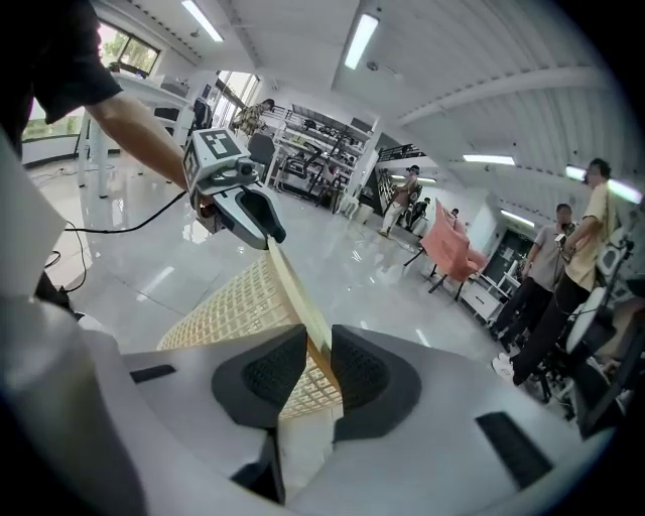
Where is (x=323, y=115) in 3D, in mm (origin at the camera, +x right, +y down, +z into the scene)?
(78, -2977, 2630)

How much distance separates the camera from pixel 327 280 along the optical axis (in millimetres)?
776

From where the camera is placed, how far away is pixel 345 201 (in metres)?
2.919

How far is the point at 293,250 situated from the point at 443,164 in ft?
17.651

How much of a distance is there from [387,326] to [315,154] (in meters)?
2.824

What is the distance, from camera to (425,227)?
5.095m

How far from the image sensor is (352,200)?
9.456ft

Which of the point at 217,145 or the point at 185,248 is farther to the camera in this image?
the point at 185,248

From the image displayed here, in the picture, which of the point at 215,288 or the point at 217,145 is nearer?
the point at 217,145

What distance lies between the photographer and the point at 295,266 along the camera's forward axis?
0.774 meters

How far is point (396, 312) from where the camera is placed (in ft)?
2.483

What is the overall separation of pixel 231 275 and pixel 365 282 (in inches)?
29.43

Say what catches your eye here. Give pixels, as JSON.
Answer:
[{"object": "wastebasket", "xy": [228, 306]}]

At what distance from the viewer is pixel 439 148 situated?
308.3 centimetres

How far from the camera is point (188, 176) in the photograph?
6.62 inches

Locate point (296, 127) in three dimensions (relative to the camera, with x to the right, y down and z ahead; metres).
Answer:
(-0.498, -2.768, 2.782)

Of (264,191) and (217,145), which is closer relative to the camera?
(217,145)

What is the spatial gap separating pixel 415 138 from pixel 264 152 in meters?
3.970
